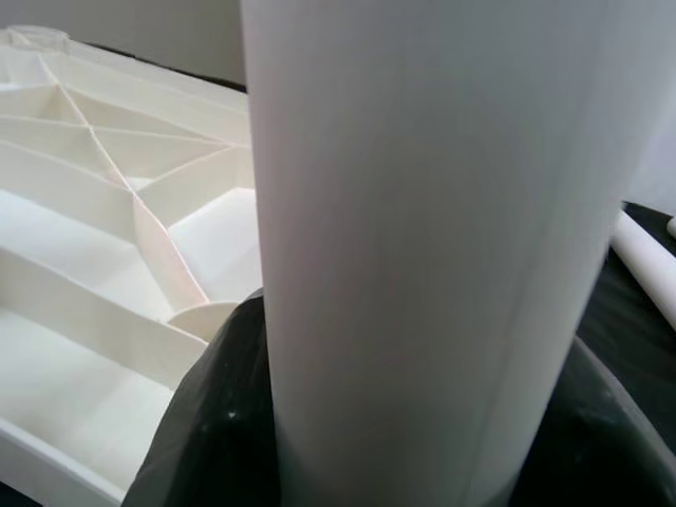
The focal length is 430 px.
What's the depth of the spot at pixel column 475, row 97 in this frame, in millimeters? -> 44
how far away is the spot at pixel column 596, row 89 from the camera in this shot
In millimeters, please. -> 44
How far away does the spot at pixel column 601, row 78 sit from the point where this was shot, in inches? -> 1.7
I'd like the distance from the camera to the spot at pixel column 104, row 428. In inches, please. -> 5.8
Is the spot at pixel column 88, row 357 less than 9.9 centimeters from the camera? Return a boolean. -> false
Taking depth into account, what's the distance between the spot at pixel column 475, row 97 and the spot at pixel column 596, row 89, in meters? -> 0.013
